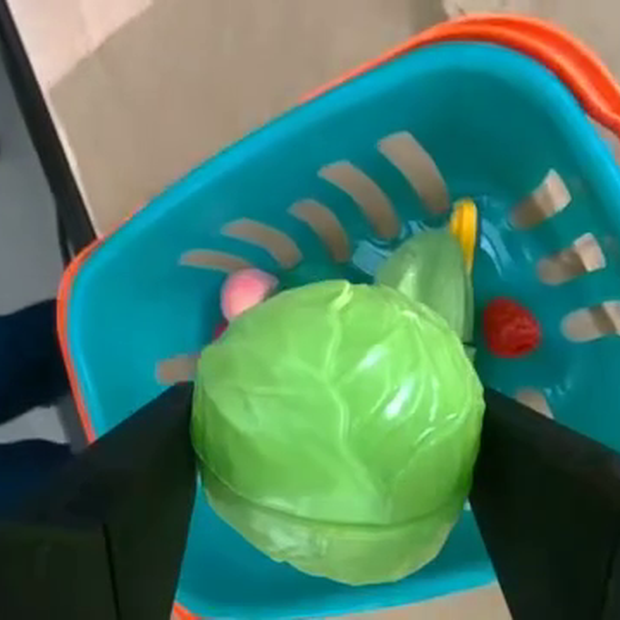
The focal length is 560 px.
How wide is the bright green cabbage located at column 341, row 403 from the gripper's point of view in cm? 4.5
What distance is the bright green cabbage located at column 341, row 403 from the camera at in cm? 8.1
